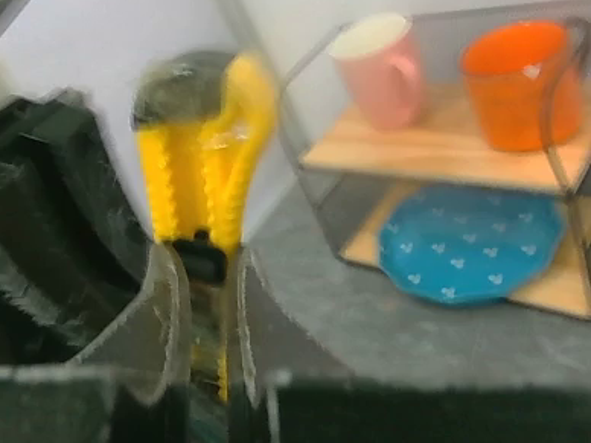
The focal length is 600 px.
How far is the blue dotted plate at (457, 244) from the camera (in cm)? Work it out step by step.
True span ~ 18.5 cm
Edge pixels: (380, 245), (556, 245)
Span in pixels = 556 - 380 = 176 px
Depth = focal length * true span / span in pixels = 600 * 18.5 / 176 = 63.1 cm
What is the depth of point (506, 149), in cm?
52.5
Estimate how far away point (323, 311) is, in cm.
71.3
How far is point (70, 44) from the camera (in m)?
0.754
